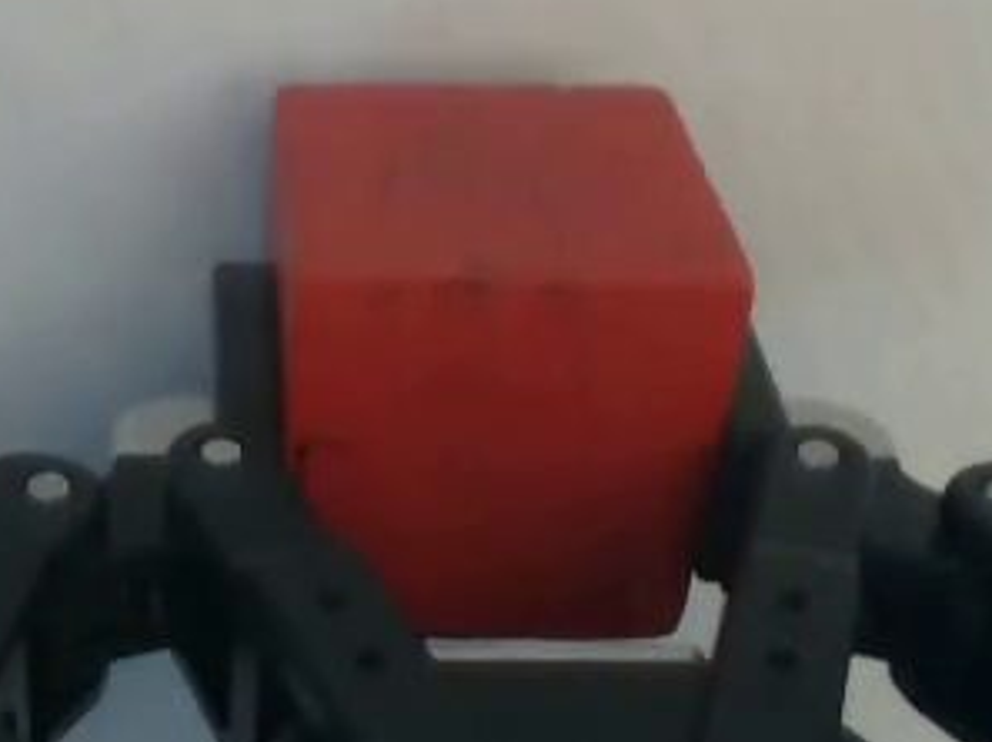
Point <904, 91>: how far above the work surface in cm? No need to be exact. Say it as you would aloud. Zero centimetres.
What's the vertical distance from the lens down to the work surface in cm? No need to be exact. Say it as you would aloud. Twenty-five centimetres.
